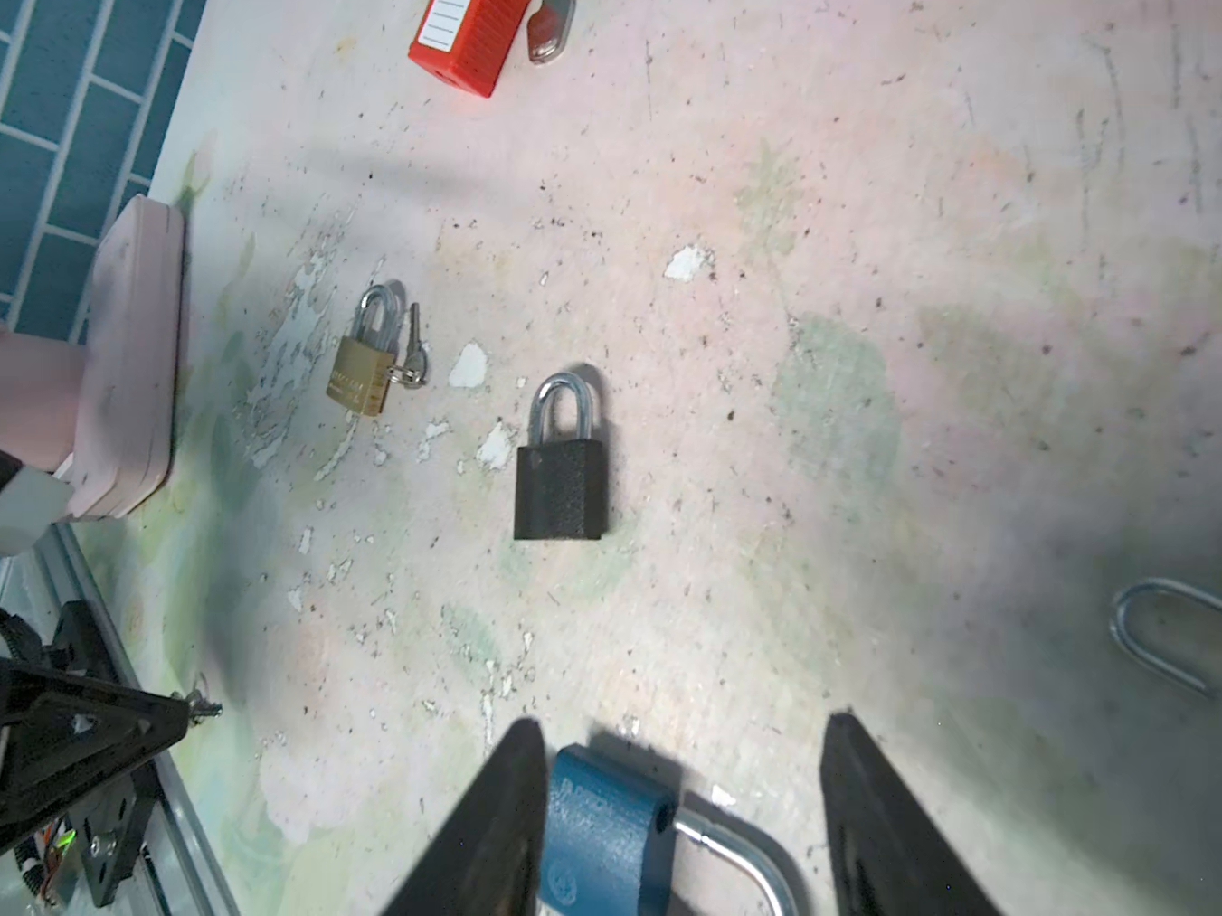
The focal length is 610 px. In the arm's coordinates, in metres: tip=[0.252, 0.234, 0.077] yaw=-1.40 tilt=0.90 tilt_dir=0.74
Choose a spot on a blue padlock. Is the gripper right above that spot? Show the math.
Blue padlock: pixel (603, 835)
Where the gripper would land: (819, 685)
Gap right in the picture ≈ -0.055 m
Gap up in the picture ≈ -0.035 m
Picture right, in the arm's axes = (cos(yaw), sin(yaw)) = (cos(-1.40), sin(-1.40)) = (0.170, -0.985)
Picture up, in the arm's axes = (-sin(yaw), cos(yaw)) = (0.985, 0.170)
Move = gap right · picture right + gap up · picture up = -0.055 · (0.170, -0.985) + (-0.035) · (0.985, 0.170) = (-0.044, 0.048) m
New position = tip + move = (0.252, 0.234) + (-0.044, 0.048) = (0.208, 0.282) m
Length of the move = √((-0.044)² + 0.048²) = 0.065 m
Lined up (within 0.02 m)? 0.065 ≥ 0.02, so no
